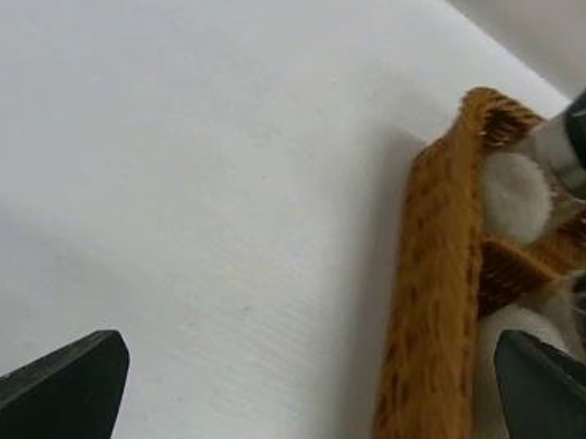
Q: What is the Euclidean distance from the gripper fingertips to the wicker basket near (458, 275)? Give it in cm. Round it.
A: My estimate: 15 cm.
